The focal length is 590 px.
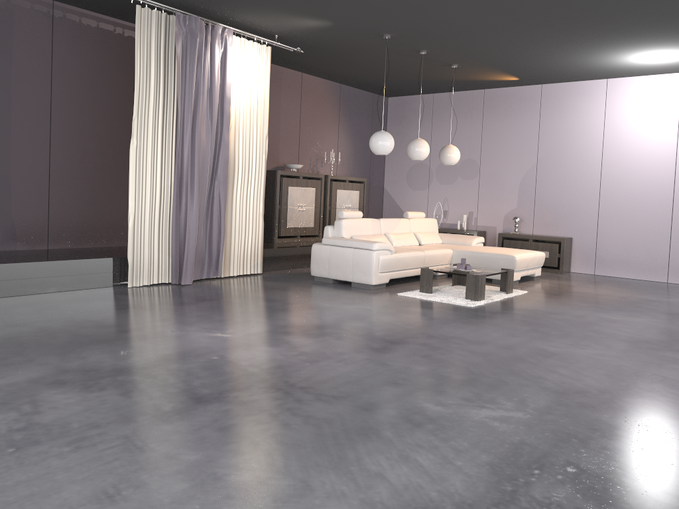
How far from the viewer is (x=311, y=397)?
296 cm

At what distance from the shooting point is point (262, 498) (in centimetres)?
196

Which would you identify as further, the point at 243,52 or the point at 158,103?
the point at 243,52

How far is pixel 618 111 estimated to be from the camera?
8.83m

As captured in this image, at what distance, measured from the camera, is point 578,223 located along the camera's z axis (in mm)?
9211

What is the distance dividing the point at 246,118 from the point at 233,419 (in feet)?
16.4

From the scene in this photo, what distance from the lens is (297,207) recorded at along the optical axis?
8981mm

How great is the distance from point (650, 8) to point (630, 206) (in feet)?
12.3

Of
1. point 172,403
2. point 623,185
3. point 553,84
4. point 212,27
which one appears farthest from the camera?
point 553,84

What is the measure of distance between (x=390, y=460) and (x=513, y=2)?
193 inches

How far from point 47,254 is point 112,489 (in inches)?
183

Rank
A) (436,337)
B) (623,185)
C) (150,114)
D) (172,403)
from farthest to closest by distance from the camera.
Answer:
(623,185) → (150,114) → (436,337) → (172,403)

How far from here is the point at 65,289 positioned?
18.4 feet

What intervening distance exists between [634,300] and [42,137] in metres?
6.80

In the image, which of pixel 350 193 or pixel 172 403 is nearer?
pixel 172 403

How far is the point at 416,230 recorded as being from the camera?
8.40m

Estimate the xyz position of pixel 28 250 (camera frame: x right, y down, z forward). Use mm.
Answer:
(-3342, 265, 6305)

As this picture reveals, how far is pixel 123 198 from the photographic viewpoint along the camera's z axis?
714 centimetres

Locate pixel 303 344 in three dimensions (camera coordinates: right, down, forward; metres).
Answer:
(-0.25, 0.81, 4.02)

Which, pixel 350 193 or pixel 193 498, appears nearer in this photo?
pixel 193 498

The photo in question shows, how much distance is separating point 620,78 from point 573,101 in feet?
2.36

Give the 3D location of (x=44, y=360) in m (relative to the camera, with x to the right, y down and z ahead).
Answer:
(-1.70, 0.78, 3.39)

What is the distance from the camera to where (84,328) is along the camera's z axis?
4.19 m
